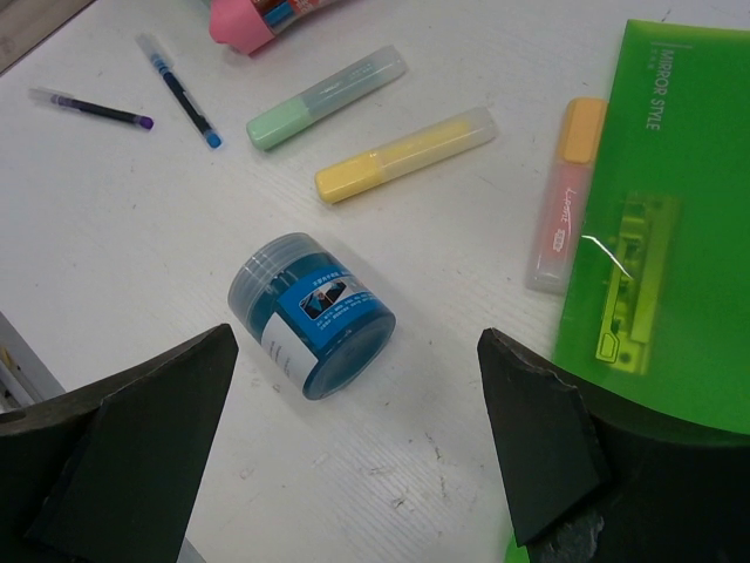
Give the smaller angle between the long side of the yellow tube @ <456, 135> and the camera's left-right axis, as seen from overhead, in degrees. 19
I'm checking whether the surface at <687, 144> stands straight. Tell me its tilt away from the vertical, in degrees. 86
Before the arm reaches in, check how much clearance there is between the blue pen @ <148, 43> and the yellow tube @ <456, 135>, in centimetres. 9.8
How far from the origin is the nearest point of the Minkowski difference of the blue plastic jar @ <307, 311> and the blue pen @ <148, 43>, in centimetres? 13.5
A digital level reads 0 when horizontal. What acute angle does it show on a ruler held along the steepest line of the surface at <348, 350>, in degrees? 88
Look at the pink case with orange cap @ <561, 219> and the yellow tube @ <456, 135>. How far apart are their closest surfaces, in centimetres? 3.8
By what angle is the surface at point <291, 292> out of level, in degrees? 9
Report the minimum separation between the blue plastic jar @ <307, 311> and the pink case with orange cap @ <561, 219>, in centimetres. 7.6
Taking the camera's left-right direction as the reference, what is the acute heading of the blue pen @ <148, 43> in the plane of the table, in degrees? 53
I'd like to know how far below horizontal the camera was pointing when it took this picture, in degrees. 69
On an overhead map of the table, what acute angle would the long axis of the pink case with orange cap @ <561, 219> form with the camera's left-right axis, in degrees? 73
